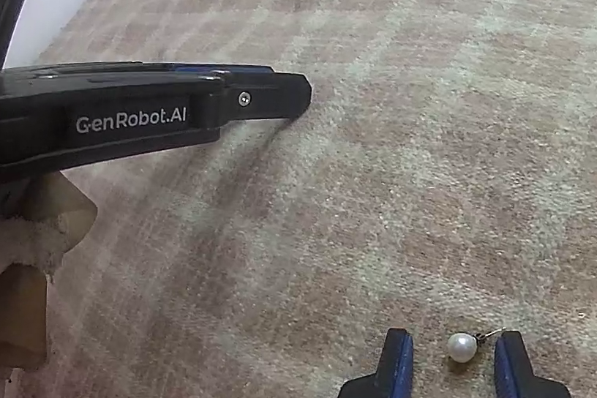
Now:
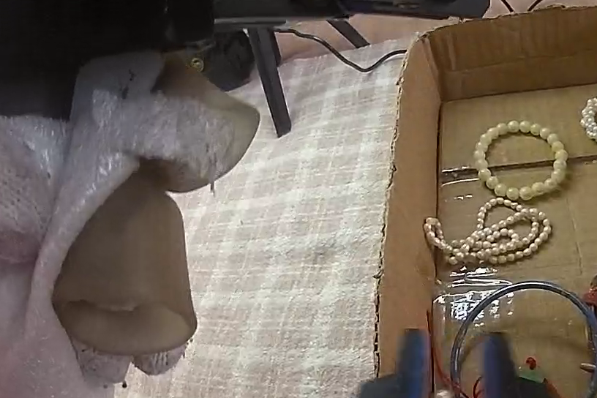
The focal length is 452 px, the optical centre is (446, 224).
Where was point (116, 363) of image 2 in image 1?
on the gripper
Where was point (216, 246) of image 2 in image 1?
out of view
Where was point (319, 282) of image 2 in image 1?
out of view
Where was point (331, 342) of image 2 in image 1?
out of view
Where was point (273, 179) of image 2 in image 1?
out of view
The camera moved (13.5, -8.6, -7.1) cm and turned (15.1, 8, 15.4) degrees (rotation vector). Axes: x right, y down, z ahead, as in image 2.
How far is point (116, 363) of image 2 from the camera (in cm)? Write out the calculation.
Same point in image 1: it moves with the camera, so can't triangulate
Estimated depth: about 7.6 cm
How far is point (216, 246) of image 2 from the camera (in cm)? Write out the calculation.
Same point in image 1: out of view, so can't triangulate
Estimated depth: about 29.5 cm
